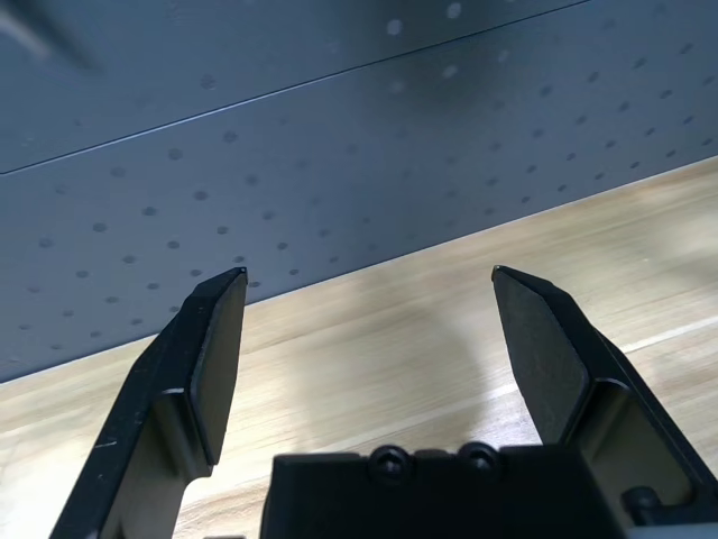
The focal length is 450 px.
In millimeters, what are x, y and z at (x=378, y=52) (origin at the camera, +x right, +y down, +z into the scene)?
(8, -83, 167)

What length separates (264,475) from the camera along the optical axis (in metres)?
0.21

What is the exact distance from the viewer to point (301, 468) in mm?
64

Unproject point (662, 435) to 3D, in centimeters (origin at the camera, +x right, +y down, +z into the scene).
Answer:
(4.9, 2.6, 7.0)

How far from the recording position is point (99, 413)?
25.2cm

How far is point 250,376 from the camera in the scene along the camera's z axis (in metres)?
0.24

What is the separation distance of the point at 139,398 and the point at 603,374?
0.08 meters

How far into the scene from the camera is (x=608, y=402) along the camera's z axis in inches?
3.14

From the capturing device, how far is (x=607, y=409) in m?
0.08

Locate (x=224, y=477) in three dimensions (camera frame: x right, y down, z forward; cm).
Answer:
(-6.6, 10.2, 21.8)

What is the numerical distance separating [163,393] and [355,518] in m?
0.04

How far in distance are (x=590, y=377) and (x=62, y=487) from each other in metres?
0.27

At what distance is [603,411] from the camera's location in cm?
8.1

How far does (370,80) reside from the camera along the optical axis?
0.569 feet

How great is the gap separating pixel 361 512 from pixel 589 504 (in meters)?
0.03

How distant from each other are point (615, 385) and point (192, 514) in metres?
0.21

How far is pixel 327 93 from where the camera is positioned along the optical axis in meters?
0.17
